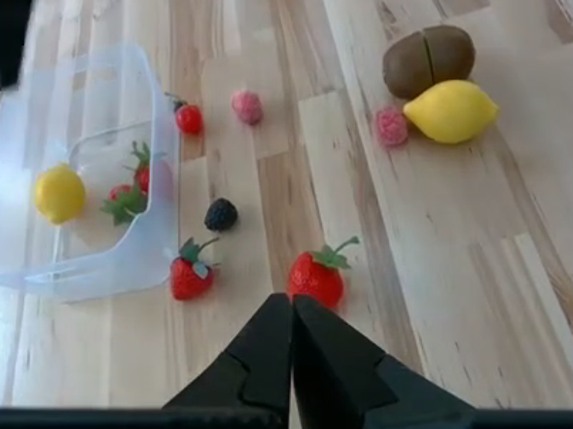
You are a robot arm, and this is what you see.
Operator: With y measured downward from the top of the image, whose center has the higher y number, the small pink berry near (244, 100) or the strawberry near (314, 278)?
Robot: The strawberry
Operator: When passing the small pink berry near (244, 100) over to the kiwi near (428, 57), does the object travel leftward in the photo?
Robot: No
Operator: To increase the gap between the kiwi near (428, 57) and the small pink berry near (244, 100) by moving only the kiwi near (428, 57), do I sweep it right or left in the image?
Robot: Right
Operator: If the photo is flipped horizontally, on which side of the dark berry near (221, 217) would the strawberry near (314, 278) appear: left or right?
Robot: Left
